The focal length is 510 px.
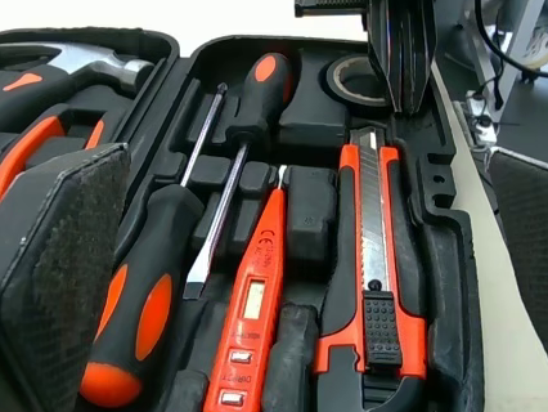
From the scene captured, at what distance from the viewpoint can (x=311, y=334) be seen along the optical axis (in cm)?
17.2

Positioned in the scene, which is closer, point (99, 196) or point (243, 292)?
point (99, 196)

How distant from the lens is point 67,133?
0.271 metres

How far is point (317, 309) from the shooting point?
197 mm

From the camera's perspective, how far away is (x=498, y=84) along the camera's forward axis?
1342 millimetres

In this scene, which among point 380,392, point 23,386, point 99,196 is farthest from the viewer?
point 380,392

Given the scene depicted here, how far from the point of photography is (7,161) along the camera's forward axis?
0.775 ft

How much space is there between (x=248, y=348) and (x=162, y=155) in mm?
110

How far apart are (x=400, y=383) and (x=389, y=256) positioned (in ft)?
0.167

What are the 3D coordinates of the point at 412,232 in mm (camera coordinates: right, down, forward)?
(57, 11, 204)

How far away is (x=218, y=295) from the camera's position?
0.662ft

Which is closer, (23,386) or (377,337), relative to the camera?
(23,386)

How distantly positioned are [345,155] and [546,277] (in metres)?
0.163

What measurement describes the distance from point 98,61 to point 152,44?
0.115 ft

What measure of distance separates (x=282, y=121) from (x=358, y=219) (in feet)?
0.247

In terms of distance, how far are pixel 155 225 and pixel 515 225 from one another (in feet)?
0.485

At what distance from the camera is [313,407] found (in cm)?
15.7

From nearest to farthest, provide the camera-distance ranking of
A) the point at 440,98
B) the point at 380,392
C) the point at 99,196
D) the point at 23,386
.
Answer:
the point at 23,386 → the point at 99,196 → the point at 380,392 → the point at 440,98

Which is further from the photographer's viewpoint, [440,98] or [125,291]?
[440,98]

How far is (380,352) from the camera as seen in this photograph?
161 millimetres

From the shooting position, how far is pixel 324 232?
204 millimetres

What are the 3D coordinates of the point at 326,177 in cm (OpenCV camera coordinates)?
(2.4, -1.3, 22.8)

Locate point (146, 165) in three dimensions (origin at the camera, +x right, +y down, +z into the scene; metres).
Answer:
(-0.059, -0.019, 0.231)
